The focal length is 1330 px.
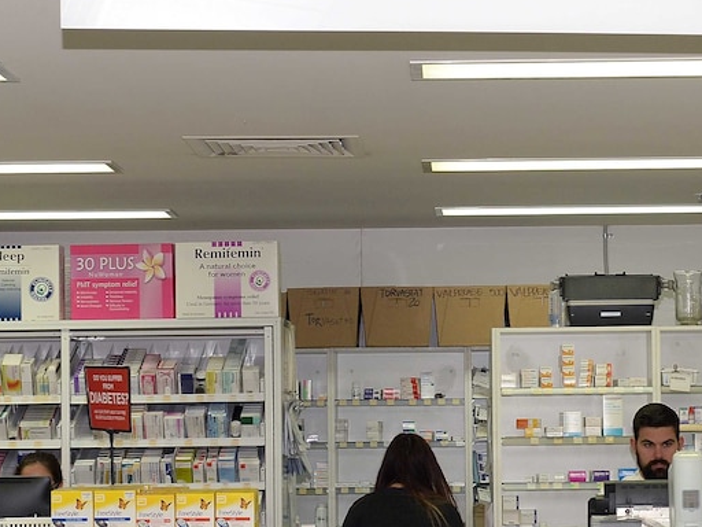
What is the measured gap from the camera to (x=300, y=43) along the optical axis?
7.24ft

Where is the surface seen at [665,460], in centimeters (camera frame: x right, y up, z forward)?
(161, -101, 674)

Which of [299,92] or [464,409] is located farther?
[464,409]

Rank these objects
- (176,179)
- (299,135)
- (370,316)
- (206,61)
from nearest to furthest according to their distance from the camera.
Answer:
(206,61), (299,135), (176,179), (370,316)

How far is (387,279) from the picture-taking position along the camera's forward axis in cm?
1025

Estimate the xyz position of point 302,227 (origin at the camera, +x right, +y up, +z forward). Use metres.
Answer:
(-0.37, 0.28, 10.22)

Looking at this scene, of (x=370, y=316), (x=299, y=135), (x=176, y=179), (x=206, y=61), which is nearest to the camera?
(x=206, y=61)

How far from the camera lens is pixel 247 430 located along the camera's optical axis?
7536 millimetres

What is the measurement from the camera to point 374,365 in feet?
33.0

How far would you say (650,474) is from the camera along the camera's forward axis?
674 centimetres

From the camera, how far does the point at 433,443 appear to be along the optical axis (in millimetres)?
9849

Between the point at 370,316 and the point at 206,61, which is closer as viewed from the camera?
the point at 206,61

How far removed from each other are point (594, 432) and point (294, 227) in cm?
305

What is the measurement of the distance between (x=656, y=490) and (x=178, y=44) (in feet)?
8.00

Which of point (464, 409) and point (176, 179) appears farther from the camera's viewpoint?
point (464, 409)

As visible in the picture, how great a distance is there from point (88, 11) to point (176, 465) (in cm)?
578

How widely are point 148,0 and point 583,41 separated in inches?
28.6

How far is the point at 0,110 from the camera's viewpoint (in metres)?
6.07

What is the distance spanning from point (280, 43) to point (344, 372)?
26.0 ft

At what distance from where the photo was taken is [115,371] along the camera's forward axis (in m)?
7.30

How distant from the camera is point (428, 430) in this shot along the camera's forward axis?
32.6ft

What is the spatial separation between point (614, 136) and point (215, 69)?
237 centimetres

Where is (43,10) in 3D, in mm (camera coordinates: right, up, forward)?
(-1027, 845, 4491)
